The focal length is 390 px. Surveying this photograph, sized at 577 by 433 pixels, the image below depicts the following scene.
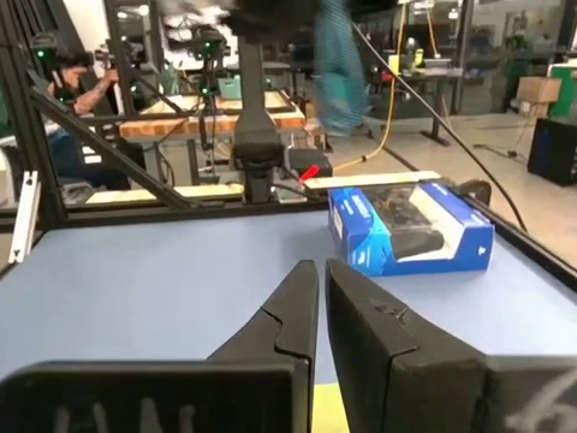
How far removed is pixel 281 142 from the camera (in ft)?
2.23

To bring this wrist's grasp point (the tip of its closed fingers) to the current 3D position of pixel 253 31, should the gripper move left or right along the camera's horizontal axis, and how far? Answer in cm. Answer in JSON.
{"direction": "left", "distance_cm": 3.5}

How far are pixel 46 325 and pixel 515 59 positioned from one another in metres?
5.42

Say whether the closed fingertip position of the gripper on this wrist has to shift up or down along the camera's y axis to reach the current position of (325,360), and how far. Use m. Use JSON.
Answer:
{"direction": "down", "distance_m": 0.118}

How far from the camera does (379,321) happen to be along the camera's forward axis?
7.0 cm

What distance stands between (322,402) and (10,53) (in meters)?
0.64

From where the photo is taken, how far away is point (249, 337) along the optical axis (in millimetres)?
65

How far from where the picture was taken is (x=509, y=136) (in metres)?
3.96

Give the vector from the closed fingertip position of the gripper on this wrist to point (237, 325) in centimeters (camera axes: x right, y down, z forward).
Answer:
(-6.6, 9.9, 31.6)

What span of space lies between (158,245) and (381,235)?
337 millimetres

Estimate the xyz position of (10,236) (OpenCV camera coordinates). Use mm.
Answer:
(-470, 34, 665)

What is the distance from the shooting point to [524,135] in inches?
156.32

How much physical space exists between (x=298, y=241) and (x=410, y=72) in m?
3.42

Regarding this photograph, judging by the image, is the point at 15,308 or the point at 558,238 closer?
the point at 15,308

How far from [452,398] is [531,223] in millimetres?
2689

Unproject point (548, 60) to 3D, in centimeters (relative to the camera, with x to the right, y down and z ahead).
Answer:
(307.0, -183.3, 456.6)

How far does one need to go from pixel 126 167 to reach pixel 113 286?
23.3cm

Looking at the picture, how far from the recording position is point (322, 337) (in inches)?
15.80

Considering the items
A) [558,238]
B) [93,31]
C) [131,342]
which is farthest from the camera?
[93,31]

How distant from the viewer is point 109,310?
0.46 meters

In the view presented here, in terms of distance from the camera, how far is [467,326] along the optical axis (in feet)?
1.33

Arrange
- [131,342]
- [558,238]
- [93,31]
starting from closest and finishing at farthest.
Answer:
[131,342] < [558,238] < [93,31]

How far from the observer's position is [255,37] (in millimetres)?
264

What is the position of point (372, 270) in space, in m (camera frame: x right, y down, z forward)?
(0.104, 0.067, 0.489)

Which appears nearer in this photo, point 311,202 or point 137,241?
point 137,241

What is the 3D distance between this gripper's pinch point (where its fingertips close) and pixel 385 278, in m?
0.40

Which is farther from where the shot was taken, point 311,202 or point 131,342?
point 311,202
